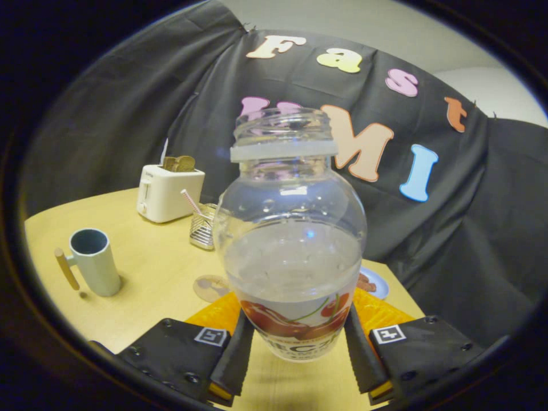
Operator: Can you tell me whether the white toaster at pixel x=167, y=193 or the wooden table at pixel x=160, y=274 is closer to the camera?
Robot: The wooden table is nearer the lens.
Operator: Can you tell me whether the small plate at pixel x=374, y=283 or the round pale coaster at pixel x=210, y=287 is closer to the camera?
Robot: The round pale coaster is nearer the lens.
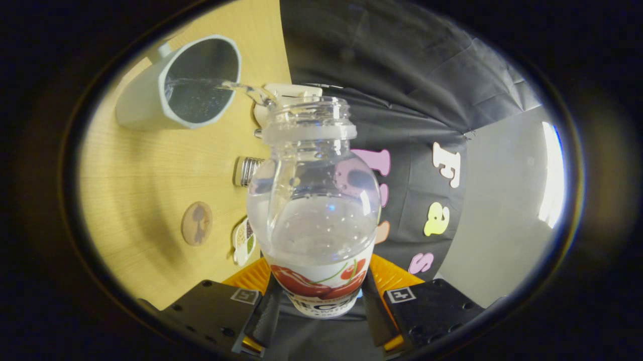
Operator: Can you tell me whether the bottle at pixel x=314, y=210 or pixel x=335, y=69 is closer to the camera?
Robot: The bottle at pixel x=314, y=210 is nearer the lens.
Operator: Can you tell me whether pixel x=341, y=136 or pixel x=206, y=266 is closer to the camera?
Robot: Pixel x=341, y=136 is nearer the lens.
